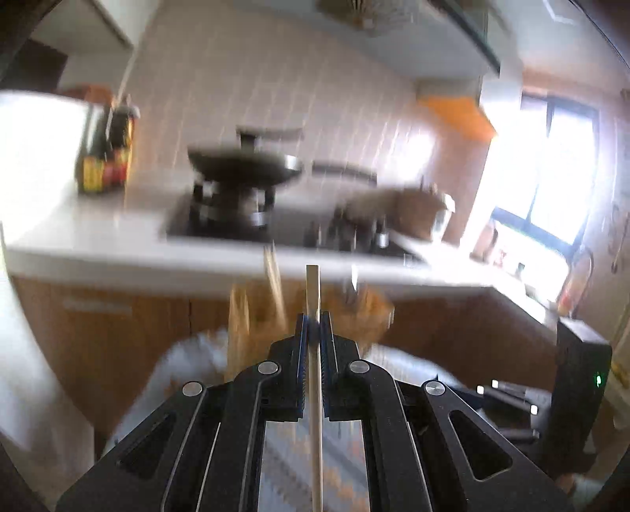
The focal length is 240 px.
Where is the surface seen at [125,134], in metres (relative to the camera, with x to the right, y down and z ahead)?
(-0.569, -0.383, 0.484)

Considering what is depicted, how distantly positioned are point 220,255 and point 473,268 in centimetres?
103.2

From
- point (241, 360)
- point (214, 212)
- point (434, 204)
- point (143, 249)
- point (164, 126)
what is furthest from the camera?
point (434, 204)

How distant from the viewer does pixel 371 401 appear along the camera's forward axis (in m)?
0.067

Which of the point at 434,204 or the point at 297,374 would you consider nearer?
the point at 297,374

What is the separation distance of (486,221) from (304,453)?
56.39 inches

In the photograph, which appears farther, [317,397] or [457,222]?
[457,222]

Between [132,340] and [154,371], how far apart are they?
0.121 m

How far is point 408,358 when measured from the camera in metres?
0.433

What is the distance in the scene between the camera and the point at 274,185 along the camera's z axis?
0.559 metres

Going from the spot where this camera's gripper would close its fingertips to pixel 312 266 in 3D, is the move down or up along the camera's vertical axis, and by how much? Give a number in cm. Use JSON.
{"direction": "up", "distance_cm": 3.2}

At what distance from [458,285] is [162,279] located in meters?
0.768

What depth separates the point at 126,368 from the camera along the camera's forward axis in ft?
1.120

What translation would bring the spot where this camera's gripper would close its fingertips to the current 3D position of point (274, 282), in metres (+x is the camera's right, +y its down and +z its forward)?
(-0.043, -0.013, 0.120)

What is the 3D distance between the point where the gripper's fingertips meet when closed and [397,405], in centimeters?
7.3

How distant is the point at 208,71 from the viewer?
1.933ft

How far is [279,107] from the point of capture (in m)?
0.768

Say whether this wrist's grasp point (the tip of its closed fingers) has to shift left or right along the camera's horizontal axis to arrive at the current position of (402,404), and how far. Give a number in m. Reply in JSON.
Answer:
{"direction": "right", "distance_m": 0.029}

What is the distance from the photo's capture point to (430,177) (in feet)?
4.021

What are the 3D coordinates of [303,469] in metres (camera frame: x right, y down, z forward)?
(-0.013, 0.235, 0.199)

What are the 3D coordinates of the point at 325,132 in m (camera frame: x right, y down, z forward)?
(0.040, -0.525, 0.884)

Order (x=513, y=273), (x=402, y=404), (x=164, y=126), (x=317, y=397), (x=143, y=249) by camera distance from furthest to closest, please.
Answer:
(x=513, y=273) > (x=164, y=126) > (x=143, y=249) > (x=317, y=397) > (x=402, y=404)

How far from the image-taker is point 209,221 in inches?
19.11

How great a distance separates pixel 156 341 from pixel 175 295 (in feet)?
0.373

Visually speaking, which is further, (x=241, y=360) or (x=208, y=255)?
(x=208, y=255)

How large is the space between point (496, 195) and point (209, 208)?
5.505 feet

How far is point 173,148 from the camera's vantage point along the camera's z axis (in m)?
0.678
